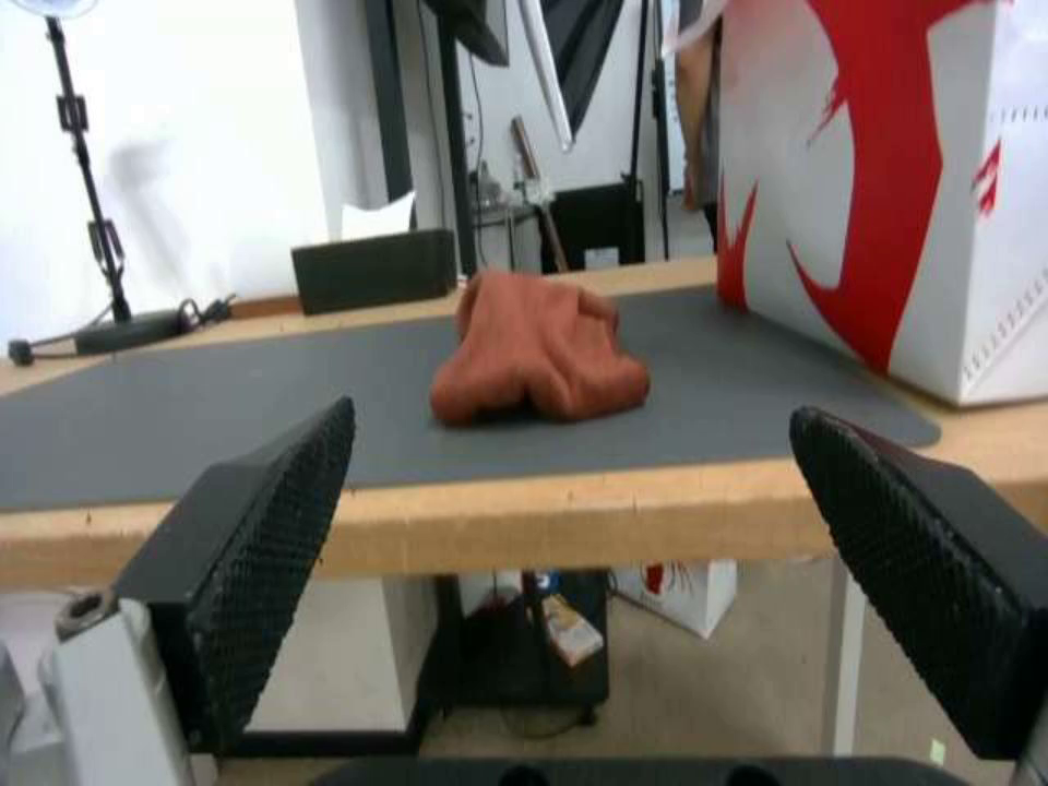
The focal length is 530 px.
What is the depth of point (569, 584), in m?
1.445
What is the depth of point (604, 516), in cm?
22.8
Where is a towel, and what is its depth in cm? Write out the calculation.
Location: (535, 350)
Opposite edges: (533, 275), (541, 412)
Span in pixels = sqrt((541 - 533)**2 + (412 - 275)**2) = 137 px
Actual span ~ 8.6 cm
Depth = focal length * actual span / span in pixels = 530 * 8.6 / 137 = 33.3 cm
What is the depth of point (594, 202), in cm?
284.8
